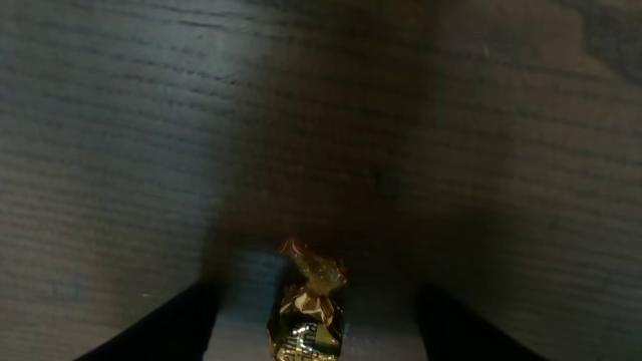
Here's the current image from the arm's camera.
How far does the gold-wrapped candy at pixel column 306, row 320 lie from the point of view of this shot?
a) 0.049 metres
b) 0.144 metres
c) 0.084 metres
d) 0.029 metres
c
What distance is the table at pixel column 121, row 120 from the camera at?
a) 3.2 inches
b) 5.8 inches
a
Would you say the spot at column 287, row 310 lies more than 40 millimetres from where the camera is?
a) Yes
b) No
a
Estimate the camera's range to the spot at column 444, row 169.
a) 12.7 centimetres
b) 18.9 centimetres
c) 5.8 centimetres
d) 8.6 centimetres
d
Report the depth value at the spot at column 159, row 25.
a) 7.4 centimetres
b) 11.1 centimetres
a
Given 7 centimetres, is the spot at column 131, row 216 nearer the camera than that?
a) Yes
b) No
b
